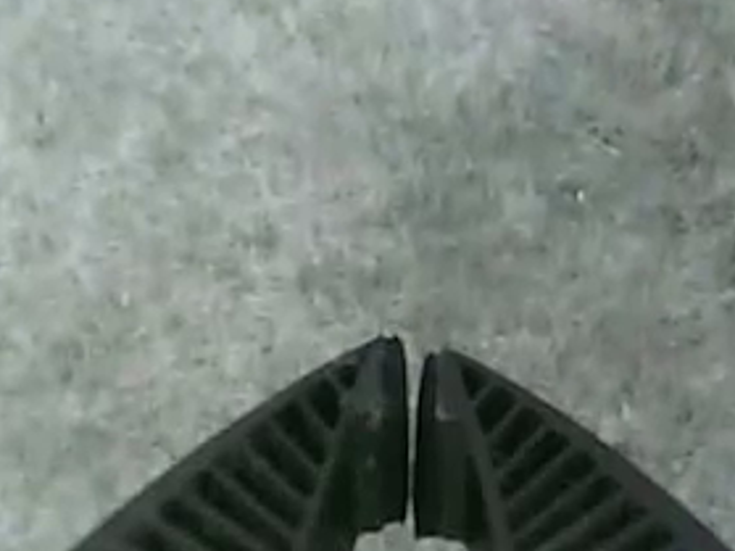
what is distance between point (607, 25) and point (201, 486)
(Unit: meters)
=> 0.073
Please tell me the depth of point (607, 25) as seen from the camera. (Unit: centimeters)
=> 14.1
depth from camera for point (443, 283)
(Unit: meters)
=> 0.145
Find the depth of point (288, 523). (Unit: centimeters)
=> 10.7
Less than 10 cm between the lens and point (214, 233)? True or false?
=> False
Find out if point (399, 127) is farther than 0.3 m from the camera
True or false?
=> False
